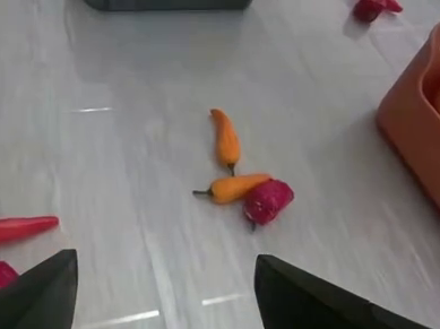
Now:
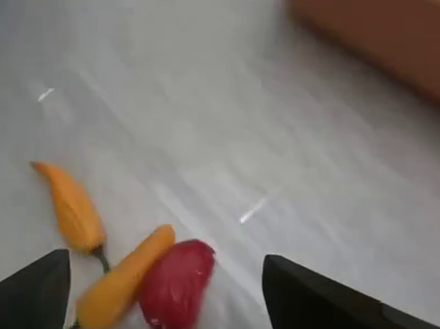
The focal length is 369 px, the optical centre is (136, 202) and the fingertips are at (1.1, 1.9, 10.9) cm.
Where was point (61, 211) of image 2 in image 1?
[223, 137]
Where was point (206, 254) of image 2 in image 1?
[288, 192]
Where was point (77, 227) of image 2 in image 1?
[229, 148]
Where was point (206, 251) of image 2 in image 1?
[288, 191]
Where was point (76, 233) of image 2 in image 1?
[228, 150]
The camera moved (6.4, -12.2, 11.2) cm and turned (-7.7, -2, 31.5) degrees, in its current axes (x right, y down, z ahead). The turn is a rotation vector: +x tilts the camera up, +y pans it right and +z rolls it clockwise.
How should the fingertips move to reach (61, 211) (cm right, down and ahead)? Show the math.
Match in image 1: (223, 137)
Lens distortion: small
Without the rotation = (223, 137) rotated by (7.7, 2, -31.5) degrees = (177, 44)
Disparity in y = 44 - 211 = -167 px
Pixels from centre = 44 - 202 = -158 px
Depth = (focal length × move down - pixels from centre × move ahead) / disparity = (369 × (-12.2) - (-158) × 11.2) / (-167) = (-4501.8 - (-1769.6)) / (-167) = -2732.2 / (-167) = 16.4 cm
Right of the camera = (x - centre x) × depth / focal length = (61 - 136) × 16.4 / 369 = -3.3 cm
Down from the camera = (y - centre y) × depth / focal length = (211 - 202) × 16.4 / 369 = 0.4 cm
Offset = (right, down, depth) - fingertips = (-3.3, 0.4, 16.4) - (1.1, 1.9, 10.9) = (-4.4, -1.5, 5.5) cm
Between the fingers? no
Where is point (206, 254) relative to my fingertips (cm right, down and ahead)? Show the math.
Match in image 1: (288, 192)
Lens distortion: small
Without the rotation = (288, 192) rotated by (7.7, 2, -31.5) degrees = (265, 58)
Disparity in y = 58 - 254 = -196 px
Pixels from centre = 58 - 202 = -144 px
Depth = (focal length × move down - pixels from centre × move ahead) / disparity = (369 × (-12.2) - (-144) × 11.2) / (-196) = (-4501.8 - (-1612.8)) / (-196) = -2889 / (-196) = 14.7 cm
Right of the camera = (x - centre x) × depth / focal length = (206 - 136) × 14.7 / 369 = 2.8 cm
Down from the camera = (y - centre y) × depth / focal length = (254 - 202) × 14.7 / 369 = 2.1 cm
Offset = (right, down, depth) - fingertips = (2.8, 2.1, 14.7) - (1.1, 1.9, 10.9) = (1.7, 0.2, 3.8) cm
Between the fingers? no
